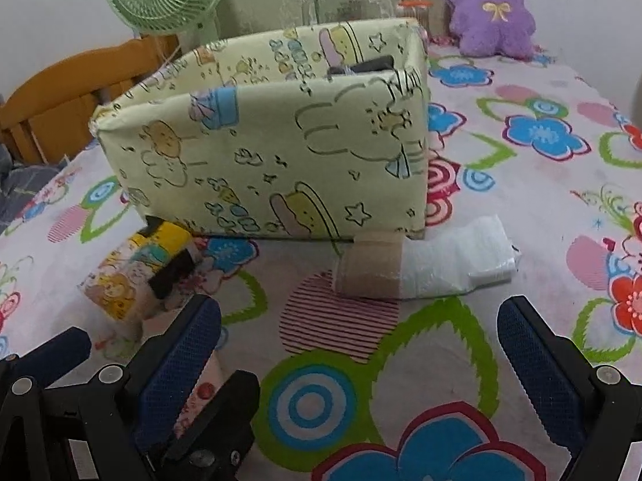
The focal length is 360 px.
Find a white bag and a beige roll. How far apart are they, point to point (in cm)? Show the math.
White bag: at (454, 261), depth: about 16.5 cm
Beige roll: at (367, 272), depth: about 16.8 cm
Offset across the image: about 4.2 cm
Depth offset = 16.8 - 16.5 = 0.3 cm
Distance = sqrt(offset across the image^2 + depth offset^2) = sqrt(4.2^2 + 0.3^2) = 4.2 cm
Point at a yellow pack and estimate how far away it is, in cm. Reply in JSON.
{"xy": [141, 272], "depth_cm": 16.8}
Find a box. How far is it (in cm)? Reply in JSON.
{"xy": [274, 149], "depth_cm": 16.9}
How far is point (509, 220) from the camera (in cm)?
20.1
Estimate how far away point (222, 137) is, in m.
0.167
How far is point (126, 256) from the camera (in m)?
0.180
